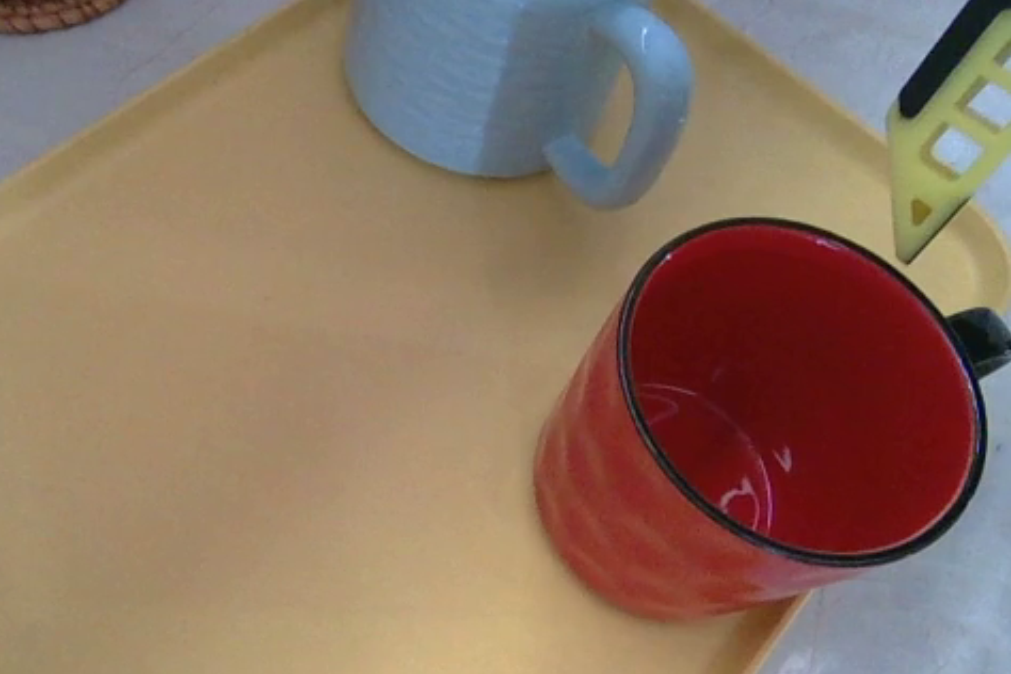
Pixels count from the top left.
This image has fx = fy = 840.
### Suppose the picture is drawn on a screen starting at its bottom row. Which shows up first, the handle at pixel 986,340 or the blue mug at pixel 493,30?
a) the handle b) the blue mug
a

### In Hebrew reading order, which of the red cup at pixel 764,434 or the blue mug at pixel 493,30 would be read first?
a) the blue mug b) the red cup
b

### Someone sees this photo directly on a screen. Which half, left or right, should they look at to find the red cup at pixel 764,434?
a) left b) right
b

### Hit the handle at pixel 986,340 sideways toward the nearest side edge of the frame. Which way is that, right or left?
a) right b) left
a

### After img = np.flipud(img), which side of the blue mug at pixel 493,30 is the handle at pixel 986,340 on, right or left?
a) left b) right
b

### Printing this photo line by line beginning at the top, would the blue mug at pixel 493,30 start printing earlier than the handle at pixel 986,340?
a) yes b) no
a

